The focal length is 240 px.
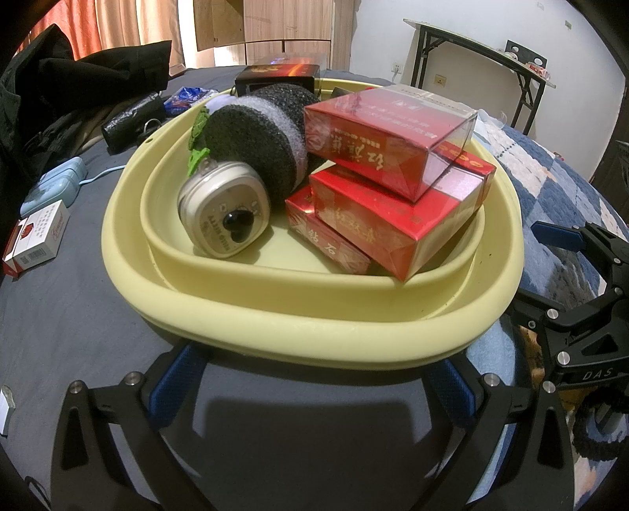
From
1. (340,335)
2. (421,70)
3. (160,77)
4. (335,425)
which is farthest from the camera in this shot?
(421,70)

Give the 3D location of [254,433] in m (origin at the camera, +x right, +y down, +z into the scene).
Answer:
(-0.027, 0.077, 0.086)

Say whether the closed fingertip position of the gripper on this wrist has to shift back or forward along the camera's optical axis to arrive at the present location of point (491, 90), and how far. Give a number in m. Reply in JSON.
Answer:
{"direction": "forward", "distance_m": 0.987}

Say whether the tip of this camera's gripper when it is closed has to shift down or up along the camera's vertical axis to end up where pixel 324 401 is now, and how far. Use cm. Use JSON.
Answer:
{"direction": "down", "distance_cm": 2.9}

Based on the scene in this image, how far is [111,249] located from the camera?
0.083m

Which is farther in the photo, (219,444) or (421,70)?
(421,70)

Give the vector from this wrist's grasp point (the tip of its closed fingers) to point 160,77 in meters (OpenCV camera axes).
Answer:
(-0.240, -0.318, 0.109)

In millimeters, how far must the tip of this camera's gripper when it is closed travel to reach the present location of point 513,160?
246

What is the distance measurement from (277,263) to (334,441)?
9.1 centimetres

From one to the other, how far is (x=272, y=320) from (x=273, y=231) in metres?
0.079

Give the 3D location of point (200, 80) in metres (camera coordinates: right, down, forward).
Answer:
(-0.251, -0.393, 0.382)

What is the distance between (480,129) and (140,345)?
352 mm

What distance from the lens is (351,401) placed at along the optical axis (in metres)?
0.096

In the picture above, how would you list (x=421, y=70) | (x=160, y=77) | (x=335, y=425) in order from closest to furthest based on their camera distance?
1. (x=335, y=425)
2. (x=160, y=77)
3. (x=421, y=70)

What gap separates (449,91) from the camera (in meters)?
1.322

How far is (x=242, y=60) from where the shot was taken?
59.47 inches

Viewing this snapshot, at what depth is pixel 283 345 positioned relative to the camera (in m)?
0.062

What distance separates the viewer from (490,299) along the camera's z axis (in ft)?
0.228

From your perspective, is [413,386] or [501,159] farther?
[501,159]

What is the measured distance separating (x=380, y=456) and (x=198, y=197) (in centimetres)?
13.9

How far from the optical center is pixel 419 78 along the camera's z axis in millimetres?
1347

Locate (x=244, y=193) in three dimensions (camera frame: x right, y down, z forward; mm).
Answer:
(-32, -30, 102)

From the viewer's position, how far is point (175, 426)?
0.274 ft

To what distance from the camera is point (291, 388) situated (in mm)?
99

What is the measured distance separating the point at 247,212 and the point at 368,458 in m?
0.126

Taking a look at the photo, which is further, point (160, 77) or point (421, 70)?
point (421, 70)

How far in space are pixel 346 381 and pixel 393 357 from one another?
0.162 feet
